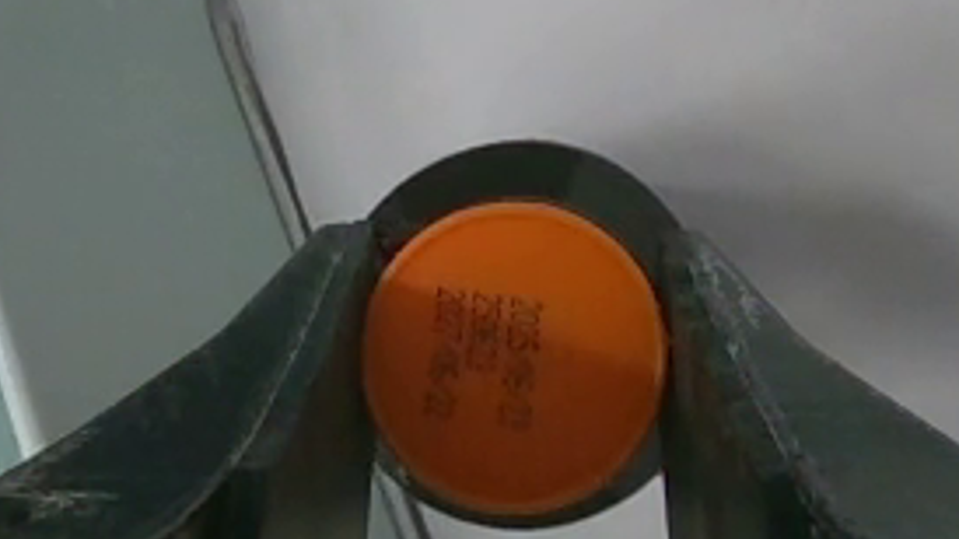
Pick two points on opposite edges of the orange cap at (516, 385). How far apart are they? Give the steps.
True span ≈ 2.8 cm
Edges: (516, 204), (516, 516)
Apparent span = 516 - 204 = 312 px
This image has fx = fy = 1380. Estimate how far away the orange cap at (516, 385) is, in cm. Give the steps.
Depth = focal length * true span / apparent span = 1380 * 2.8 / 312 = 12.4 cm
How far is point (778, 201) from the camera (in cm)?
21.7
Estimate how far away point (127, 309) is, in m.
0.225
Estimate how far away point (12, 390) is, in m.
0.203
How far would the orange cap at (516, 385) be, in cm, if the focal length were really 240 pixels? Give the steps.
Depth = focal length * true span / apparent span = 240 * 2.8 / 312 = 2.2 cm
